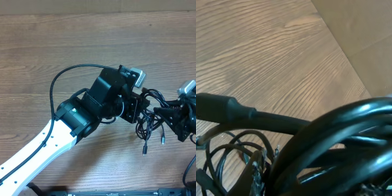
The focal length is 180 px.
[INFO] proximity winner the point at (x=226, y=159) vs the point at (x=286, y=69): the point at (x=226, y=159)
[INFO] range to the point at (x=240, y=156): 326 mm
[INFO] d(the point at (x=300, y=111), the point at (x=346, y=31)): 425 mm
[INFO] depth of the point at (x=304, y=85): 521 mm
